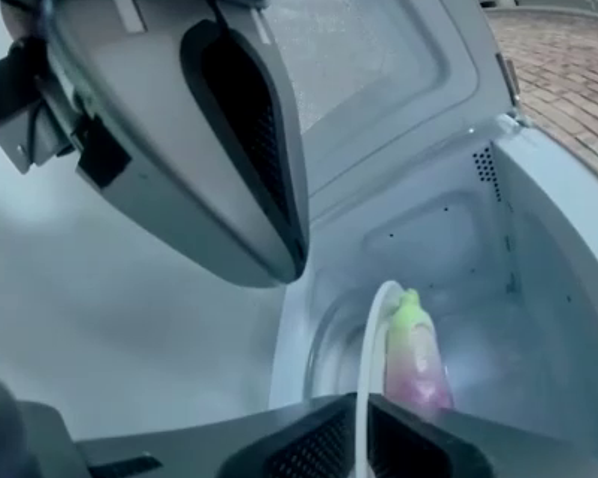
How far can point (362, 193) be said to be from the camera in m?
0.18

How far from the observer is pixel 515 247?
6.39 inches

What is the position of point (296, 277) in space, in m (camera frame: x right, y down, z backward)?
(-0.001, 0.015, -0.088)

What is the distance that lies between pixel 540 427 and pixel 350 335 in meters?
0.27

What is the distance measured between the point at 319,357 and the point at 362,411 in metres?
0.06

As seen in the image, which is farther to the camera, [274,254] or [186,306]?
[186,306]

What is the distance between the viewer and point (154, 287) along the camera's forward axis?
0.495 feet

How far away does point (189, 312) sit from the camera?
0.16 m

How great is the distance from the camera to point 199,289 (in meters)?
0.17

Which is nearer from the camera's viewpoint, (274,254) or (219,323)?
(274,254)

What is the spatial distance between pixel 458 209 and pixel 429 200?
37mm

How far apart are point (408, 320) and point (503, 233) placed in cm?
15.2

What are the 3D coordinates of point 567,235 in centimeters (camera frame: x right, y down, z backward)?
(11.8, -0.9, -5.7)

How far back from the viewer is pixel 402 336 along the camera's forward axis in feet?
0.40

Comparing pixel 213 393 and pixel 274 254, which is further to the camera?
pixel 213 393

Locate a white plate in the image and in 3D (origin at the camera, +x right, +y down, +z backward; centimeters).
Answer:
(367, 365), at (3.3, 6.7, -10.3)

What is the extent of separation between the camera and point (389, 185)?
0.556ft

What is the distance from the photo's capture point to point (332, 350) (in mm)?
158
